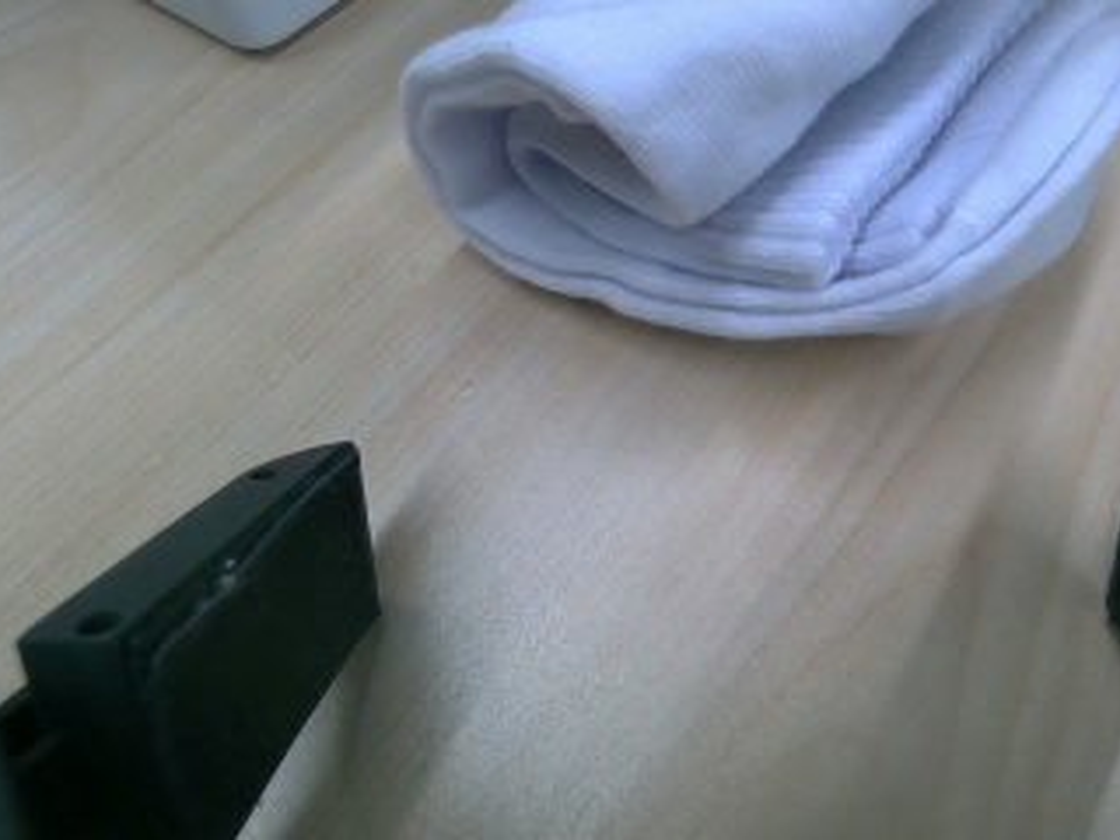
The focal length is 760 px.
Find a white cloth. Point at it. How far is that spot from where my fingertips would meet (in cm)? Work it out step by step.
Where the fingertips would meet: at (730, 471), depth: about 11.4 cm
White cloth: at (750, 166), depth: about 8.3 cm
Forward = object depth - fingertip depth = 8.3 - 11.4 = -3.1 cm
Right of the fingertips: about 0.0 cm
Down from the fingertips: about -3.5 cm
Total distance = sqrt(forward^2 + right^2 + down^2) = sqrt((-3.1)^2 + 0.0^2 + (-3.5)^2) = 4.7 cm
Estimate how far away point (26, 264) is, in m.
0.120
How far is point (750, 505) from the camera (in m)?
0.103
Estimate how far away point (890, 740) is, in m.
0.090
